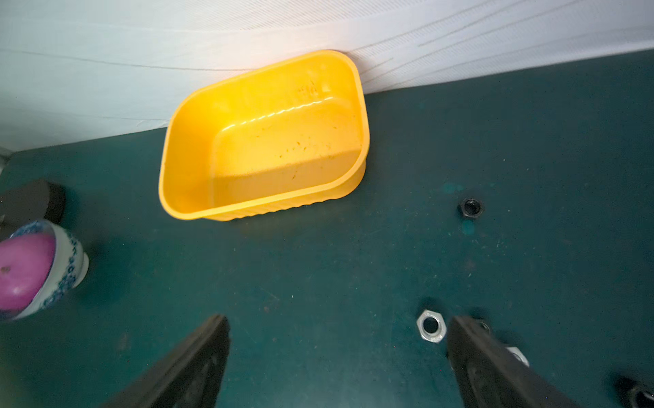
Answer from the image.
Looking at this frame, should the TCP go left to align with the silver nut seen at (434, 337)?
No.
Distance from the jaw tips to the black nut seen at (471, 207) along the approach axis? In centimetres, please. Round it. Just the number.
15
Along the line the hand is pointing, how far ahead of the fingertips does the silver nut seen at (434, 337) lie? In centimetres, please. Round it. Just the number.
7
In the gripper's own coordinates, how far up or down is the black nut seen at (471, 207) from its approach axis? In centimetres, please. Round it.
3 down
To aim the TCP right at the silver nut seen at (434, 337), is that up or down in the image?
down
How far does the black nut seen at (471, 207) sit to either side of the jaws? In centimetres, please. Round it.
15 right
